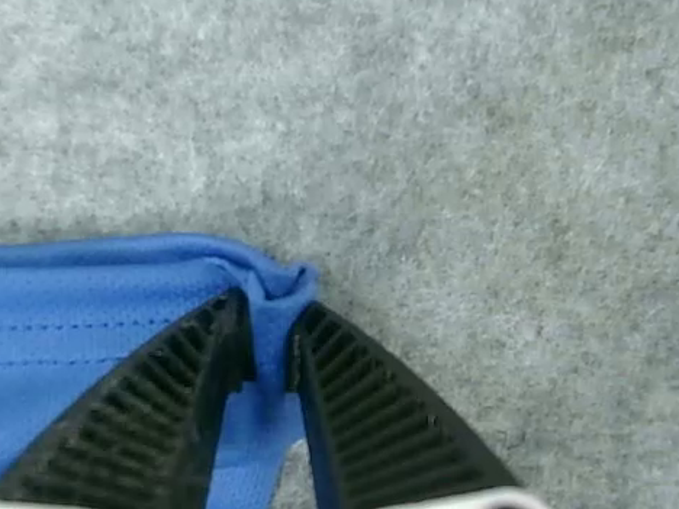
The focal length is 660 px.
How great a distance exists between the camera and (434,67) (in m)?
0.128

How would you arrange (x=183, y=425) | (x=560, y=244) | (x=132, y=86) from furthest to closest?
(x=560, y=244)
(x=132, y=86)
(x=183, y=425)

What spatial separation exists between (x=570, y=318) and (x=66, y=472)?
106 millimetres

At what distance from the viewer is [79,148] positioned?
12.2cm

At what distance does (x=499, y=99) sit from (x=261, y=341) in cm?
6.7

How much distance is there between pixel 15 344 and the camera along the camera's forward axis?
0.411 feet

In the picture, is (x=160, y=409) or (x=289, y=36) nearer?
(x=160, y=409)

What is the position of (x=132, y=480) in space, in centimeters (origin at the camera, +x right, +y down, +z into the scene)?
(-2.6, 2.9, 8.4)

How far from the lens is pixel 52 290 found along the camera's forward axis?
0.406 feet

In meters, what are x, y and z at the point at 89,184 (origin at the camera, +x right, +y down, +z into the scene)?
(-0.048, -0.013, 0.124)

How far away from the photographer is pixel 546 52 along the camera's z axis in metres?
0.131

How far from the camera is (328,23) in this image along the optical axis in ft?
0.405

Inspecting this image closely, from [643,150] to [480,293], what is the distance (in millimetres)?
45

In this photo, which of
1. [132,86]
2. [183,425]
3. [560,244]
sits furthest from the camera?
[560,244]

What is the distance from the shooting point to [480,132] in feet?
0.437

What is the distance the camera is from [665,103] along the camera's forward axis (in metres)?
0.138

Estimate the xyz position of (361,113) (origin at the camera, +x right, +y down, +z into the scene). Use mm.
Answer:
(4, -28, 128)

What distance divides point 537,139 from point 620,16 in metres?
0.028

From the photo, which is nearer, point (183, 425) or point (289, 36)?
point (183, 425)

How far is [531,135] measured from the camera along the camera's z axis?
0.135 meters

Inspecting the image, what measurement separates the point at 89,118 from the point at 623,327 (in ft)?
0.392

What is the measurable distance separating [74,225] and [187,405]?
4.8 cm

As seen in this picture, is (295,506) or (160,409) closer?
(160,409)
